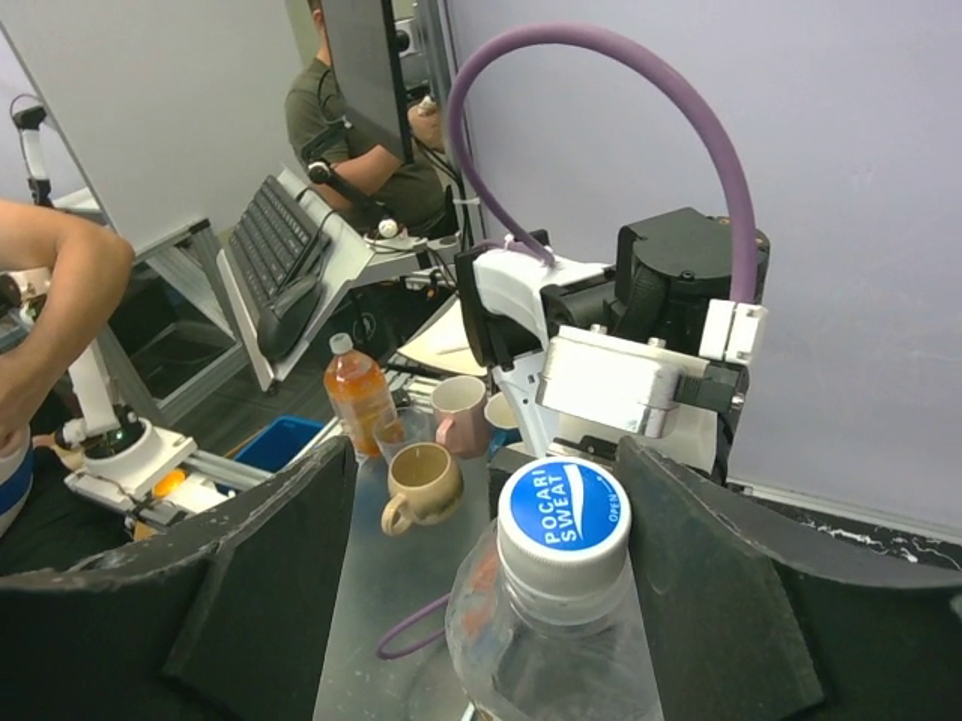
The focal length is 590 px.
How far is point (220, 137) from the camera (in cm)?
216.4
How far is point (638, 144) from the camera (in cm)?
66.0
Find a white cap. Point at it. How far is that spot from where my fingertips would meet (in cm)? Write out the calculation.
Where the fingertips would meet: pixel (479, 443), depth ≈ 14.9 cm
White cap: pixel (562, 506), depth ≈ 12.8 cm
Forward = object depth − fingertip depth = 12.8 − 14.9 = -2.1 cm
Right of the fingertips ≈ 1.8 cm
Down from the fingertips ≈ 1.1 cm
Straight-line distance = √(forward² + right² + down²) = √((-2.1)² + 1.8² + 1.1²) = 3.0 cm
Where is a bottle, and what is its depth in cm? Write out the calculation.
Pixel: (355, 382)
Opposite edges: (333, 406), (386, 381)
Apparent span = √((386 − 333)² + (406 − 381)²) = 59 px
Real span ≈ 8.9 cm
Depth = focal length × real span / apparent span = 590 × 8.9 / 59 = 89.0 cm
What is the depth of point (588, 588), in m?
0.12
